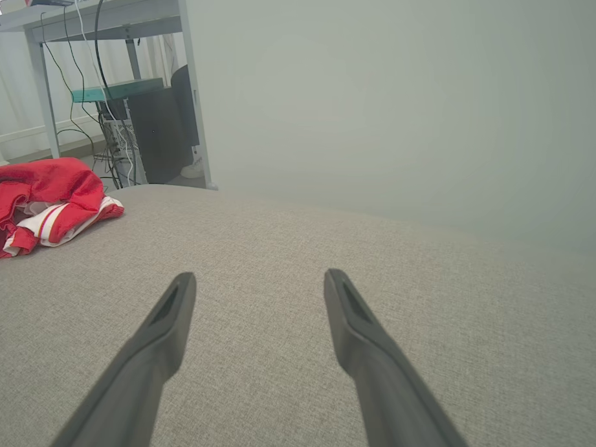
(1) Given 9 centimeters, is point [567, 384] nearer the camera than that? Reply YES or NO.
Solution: NO
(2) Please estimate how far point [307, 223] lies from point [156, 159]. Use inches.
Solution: Straight line: 57.5 inches.
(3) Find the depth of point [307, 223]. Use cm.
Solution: Close to 44.1 centimeters.
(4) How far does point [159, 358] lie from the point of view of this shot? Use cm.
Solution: About 6.9 centimeters from the camera.
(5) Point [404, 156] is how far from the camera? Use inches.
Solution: Depth: 28.2 inches.
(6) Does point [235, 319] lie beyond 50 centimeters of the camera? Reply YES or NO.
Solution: NO
